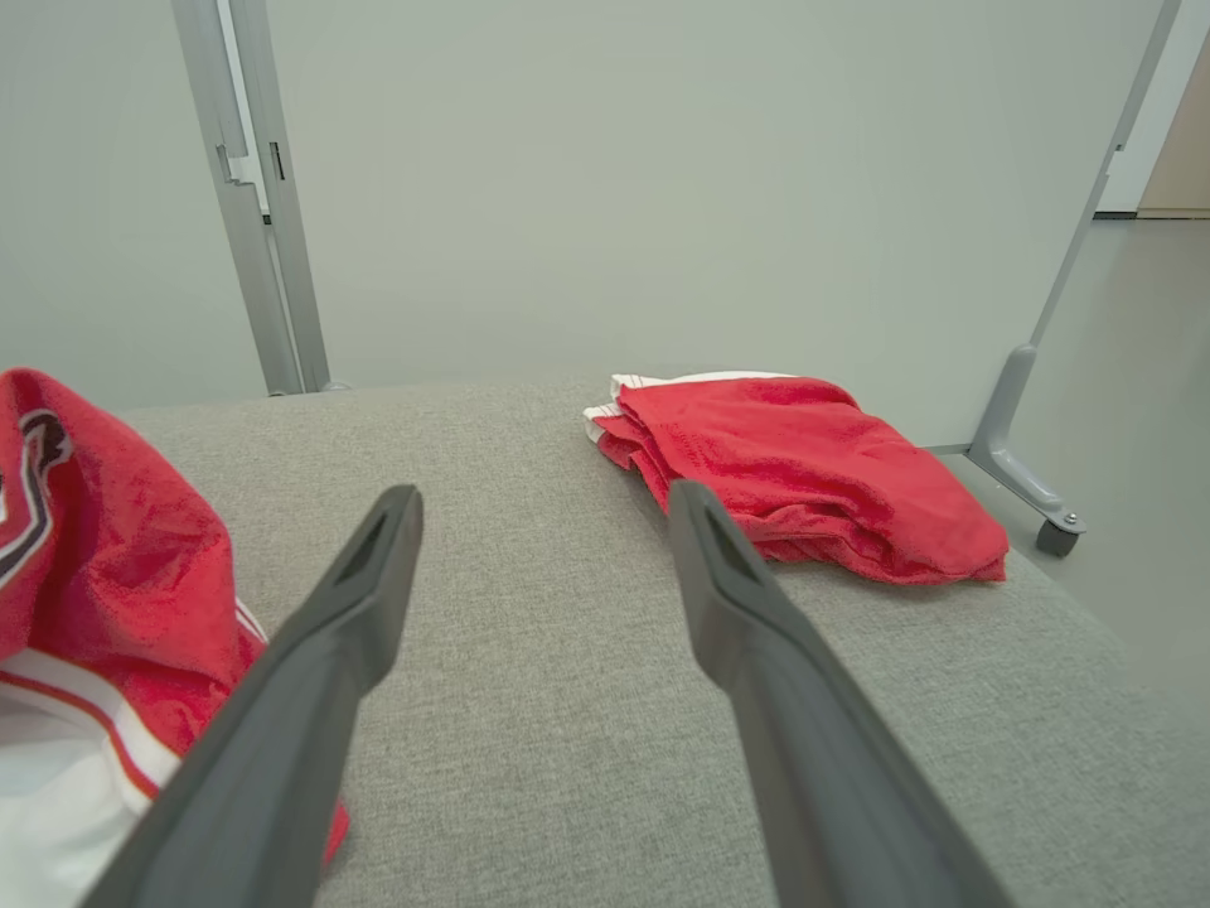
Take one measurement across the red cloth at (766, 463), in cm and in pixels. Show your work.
True span ≈ 18.1 cm
Edge pixels: (603, 431), (979, 506)
Span in the image = sqrt((979 - 603)^2 + (506 - 431)^2) = 383 px
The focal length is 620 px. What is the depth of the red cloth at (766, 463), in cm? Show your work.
Distance = focal length * true span / span in the image = 620 * 18.1 / 383 = 29.3 cm
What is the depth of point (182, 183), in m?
0.610
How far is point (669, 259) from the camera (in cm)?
73.2
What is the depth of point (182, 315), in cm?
68.0
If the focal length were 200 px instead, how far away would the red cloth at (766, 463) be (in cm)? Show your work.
Distance = focal length * true span / span in the image = 200 * 18.1 / 383 = 9.5 cm
